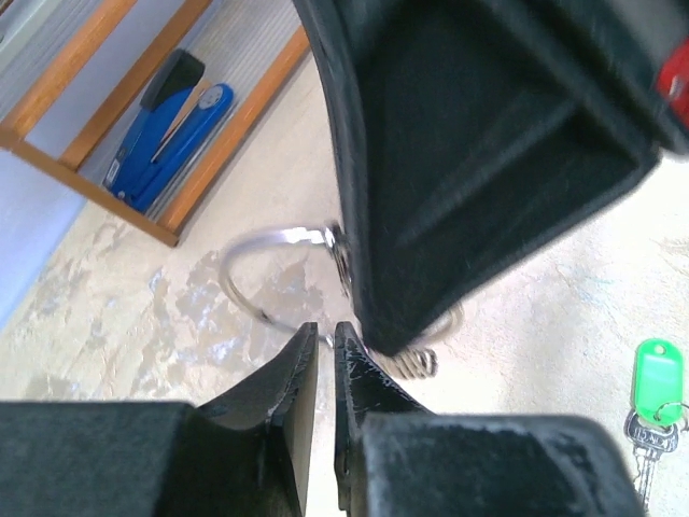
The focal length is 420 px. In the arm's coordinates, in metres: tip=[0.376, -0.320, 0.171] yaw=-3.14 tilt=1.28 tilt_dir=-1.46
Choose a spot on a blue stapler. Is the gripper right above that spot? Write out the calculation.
Blue stapler: pixel (149, 158)
Spot straight below the gripper: (406, 389)
Offset right in the picture: about -0.220 m
Offset up in the picture: about 0.208 m
Picture right, in the arm's axes = (cos(yaw), sin(yaw)) = (cos(-3.14), sin(-3.14)) = (-1.000, -0.002)
Picture up, in the arm's axes = (-sin(yaw), cos(yaw)) = (0.002, -1.000)
Move = offset right * picture right + offset up * picture up = -0.220 * (-1.000, -0.002) + 0.208 * (0.002, -1.000) = (0.220, -0.208) m
Target = tip + move = (0.376, -0.320) + (0.220, -0.208) = (0.596, -0.528) m
Distance to move = sqrt(0.220^2 + (-0.208)^2) = 0.303 m
Lined up (within 0.02 m)? 0.303 >= 0.02, so no
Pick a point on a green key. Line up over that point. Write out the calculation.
Green key: pixel (659, 379)
Spot straight below the gripper: (406, 389)
Offset right in the picture: about 0.147 m
Offset up in the picture: about 0.000 m
Picture right, in the arm's axes = (cos(yaw), sin(yaw)) = (cos(-3.14), sin(-3.14)) = (-1.000, -0.002)
Picture up, in the arm's axes = (-sin(yaw), cos(yaw)) = (0.002, -1.000)
Move = offset right * picture right + offset up * picture up = 0.147 * (-1.000, -0.002) + 0.000 * (0.002, -1.000) = (-0.147, 0.000) m
Target = tip + move = (0.376, -0.320) + (-0.147, 0.000) = (0.229, -0.320) m
Distance to move = sqrt((-0.147)^2 + 0.000^2) = 0.147 m
Lined up already (within 0.02 m)? 0.147 >= 0.02, so no
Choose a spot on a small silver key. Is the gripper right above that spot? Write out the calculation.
Small silver key: pixel (654, 442)
Spot straight below the gripper: (406, 389)
Offset right in the picture: about 0.137 m
Offset up in the picture: about -0.033 m
Picture right, in the arm's axes = (cos(yaw), sin(yaw)) = (cos(-3.14), sin(-3.14)) = (-1.000, -0.002)
Picture up, in the arm's axes = (-sin(yaw), cos(yaw)) = (0.002, -1.000)
Move = offset right * picture right + offset up * picture up = 0.137 * (-1.000, -0.002) + (-0.033) * (0.002, -1.000) = (-0.137, 0.033) m
Target = tip + move = (0.376, -0.320) + (-0.137, 0.033) = (0.239, -0.287) m
Distance to move = sqrt((-0.137)^2 + 0.033^2) = 0.141 m
Lined up (within 0.02 m)? 0.141 >= 0.02, so no
